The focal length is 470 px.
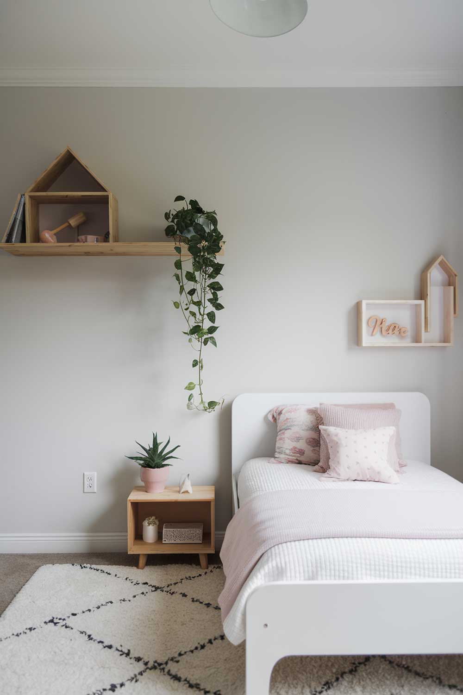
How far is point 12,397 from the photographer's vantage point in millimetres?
2717

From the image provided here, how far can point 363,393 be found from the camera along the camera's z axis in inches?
106

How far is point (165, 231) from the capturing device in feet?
8.05

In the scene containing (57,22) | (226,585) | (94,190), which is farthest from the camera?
(94,190)

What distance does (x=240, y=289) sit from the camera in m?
2.73

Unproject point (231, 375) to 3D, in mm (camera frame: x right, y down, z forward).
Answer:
(1, 162, 2732)

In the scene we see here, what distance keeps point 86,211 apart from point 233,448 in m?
1.59

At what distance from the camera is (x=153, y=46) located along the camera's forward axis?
2.48 meters

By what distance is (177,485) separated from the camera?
8.89 feet

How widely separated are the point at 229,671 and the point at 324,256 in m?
2.06

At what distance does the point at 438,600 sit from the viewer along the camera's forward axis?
1377mm

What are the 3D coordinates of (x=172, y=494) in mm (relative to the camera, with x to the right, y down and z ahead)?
(-310, 779, 2508)

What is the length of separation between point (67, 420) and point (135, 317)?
0.71 m

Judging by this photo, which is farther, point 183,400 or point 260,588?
point 183,400

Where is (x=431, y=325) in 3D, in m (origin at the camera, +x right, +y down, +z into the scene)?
(1.16, -0.13, 2.74)

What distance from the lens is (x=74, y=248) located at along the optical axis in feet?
8.10

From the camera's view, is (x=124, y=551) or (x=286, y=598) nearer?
(x=286, y=598)

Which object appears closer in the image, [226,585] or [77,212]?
[226,585]

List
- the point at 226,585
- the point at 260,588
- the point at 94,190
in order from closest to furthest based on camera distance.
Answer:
the point at 260,588
the point at 226,585
the point at 94,190

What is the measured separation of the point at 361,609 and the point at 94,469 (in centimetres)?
178

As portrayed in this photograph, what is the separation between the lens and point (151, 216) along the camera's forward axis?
8.91ft

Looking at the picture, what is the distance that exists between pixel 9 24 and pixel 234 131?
123 cm

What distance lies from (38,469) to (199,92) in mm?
2358
